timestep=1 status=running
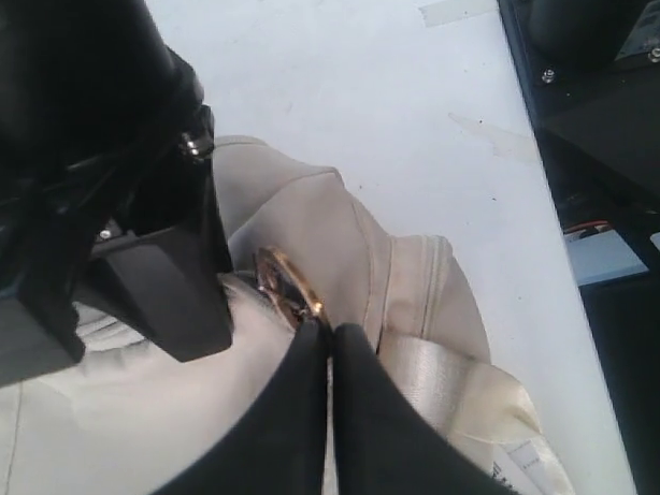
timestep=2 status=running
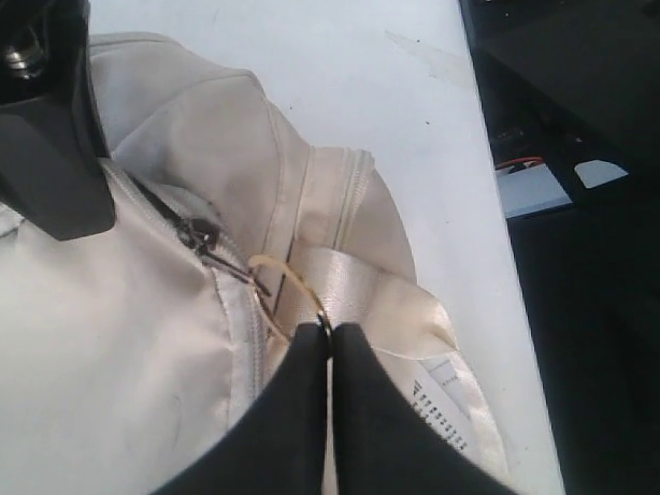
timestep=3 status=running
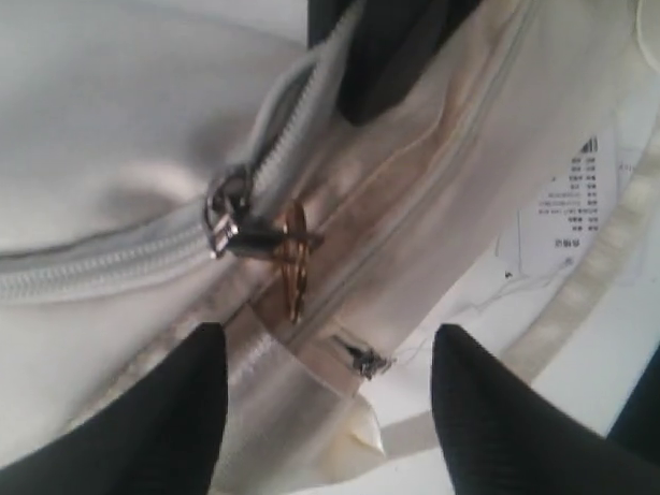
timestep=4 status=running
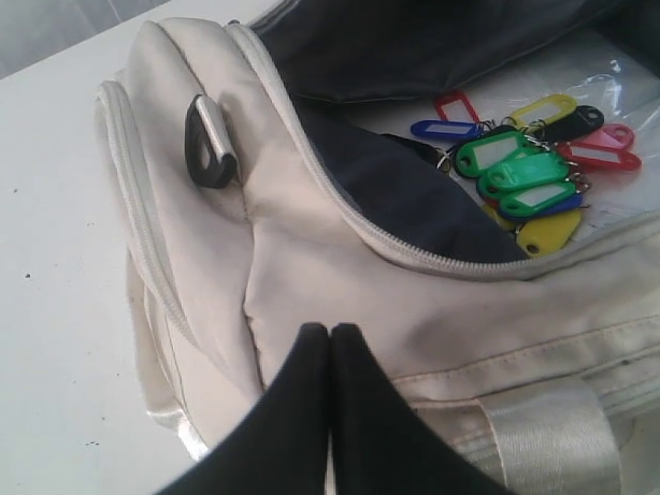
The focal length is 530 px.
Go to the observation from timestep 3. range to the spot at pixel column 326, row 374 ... 6.5 inches
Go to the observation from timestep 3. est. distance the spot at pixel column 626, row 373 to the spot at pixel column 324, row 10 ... 9.7 inches
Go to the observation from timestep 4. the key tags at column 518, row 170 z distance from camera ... 11.5 inches
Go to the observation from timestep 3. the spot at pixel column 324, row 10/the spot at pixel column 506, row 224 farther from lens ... The spot at pixel column 506, row 224
